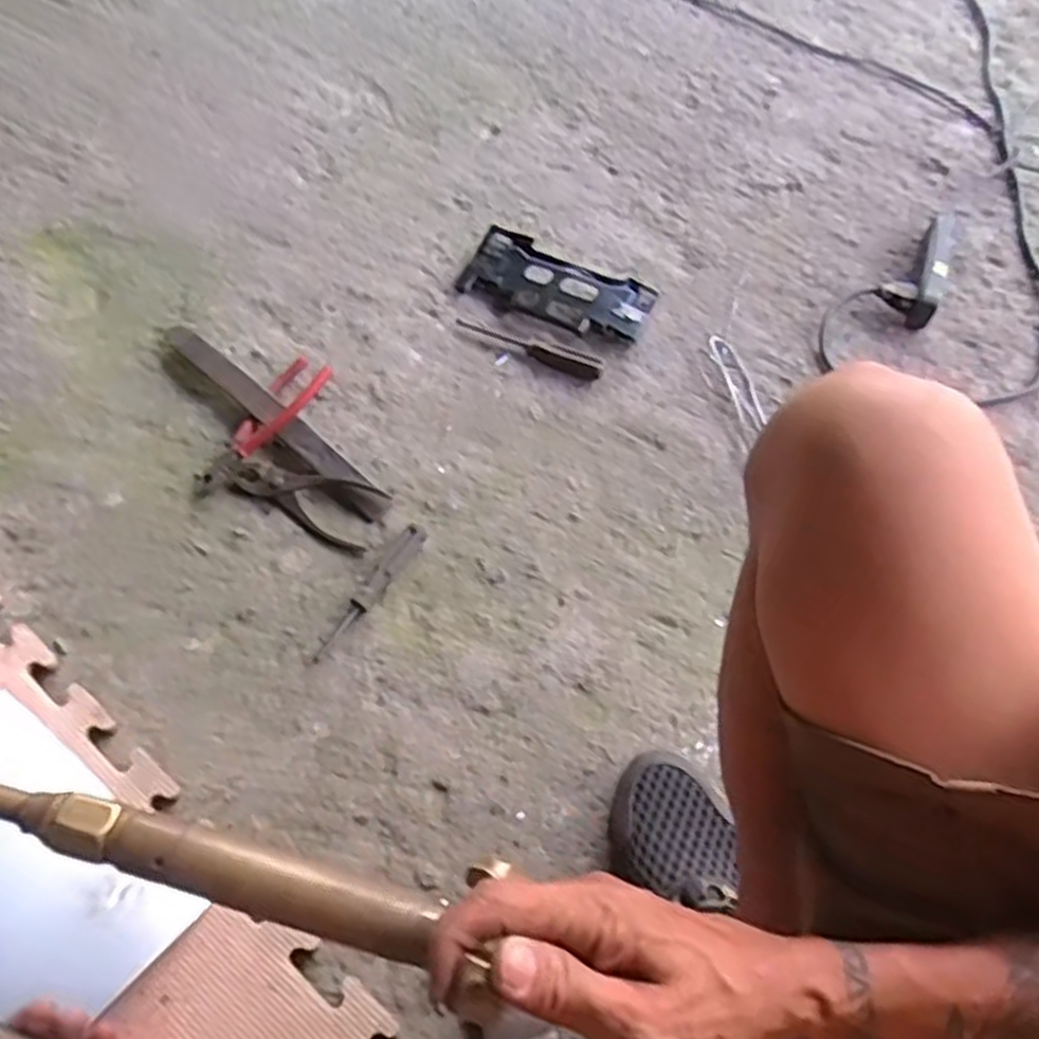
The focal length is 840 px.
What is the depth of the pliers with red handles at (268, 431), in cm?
81.4
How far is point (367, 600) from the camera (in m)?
0.731
